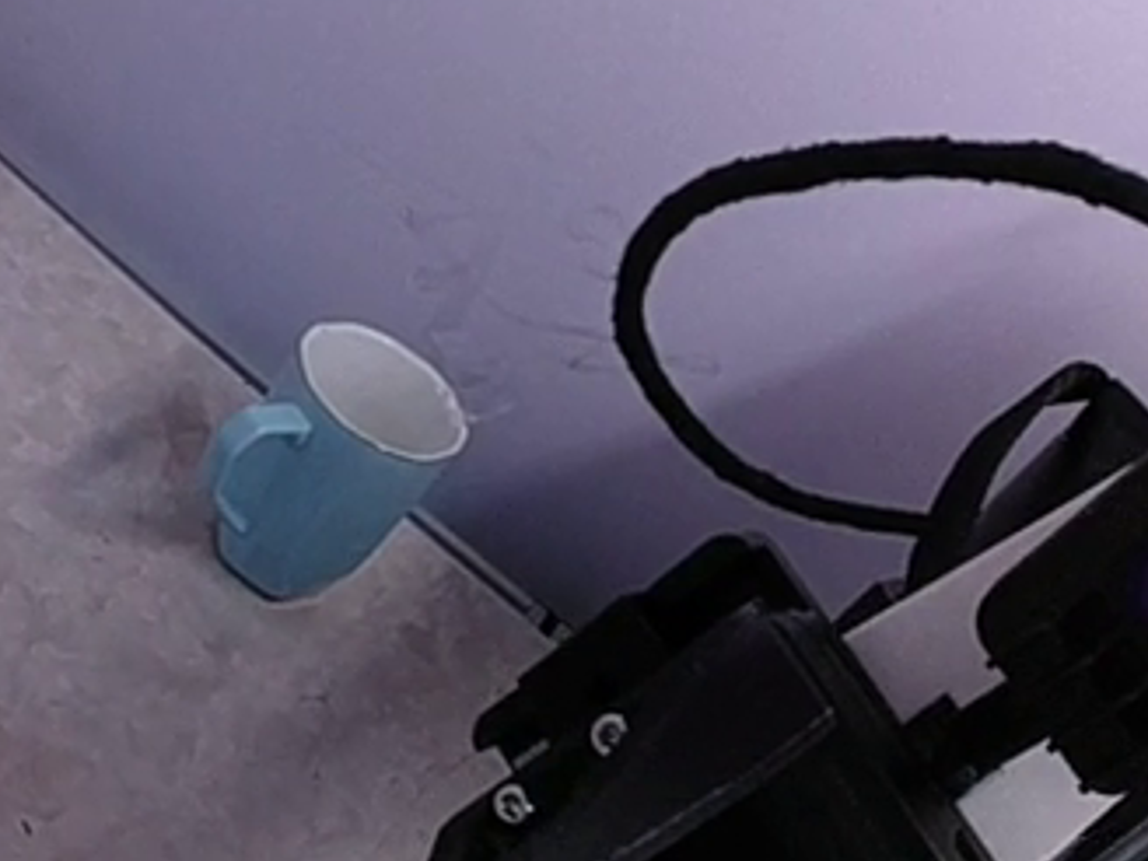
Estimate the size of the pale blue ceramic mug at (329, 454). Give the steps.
Real size ~ 12.6 cm
Edge pixels: (231, 564), (418, 355)
Size in pixels = sqrt((418 - 231)**2 + (564 - 355)**2) = 280 px
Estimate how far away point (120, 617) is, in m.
0.495
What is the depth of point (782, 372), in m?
0.659
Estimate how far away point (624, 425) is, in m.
0.701
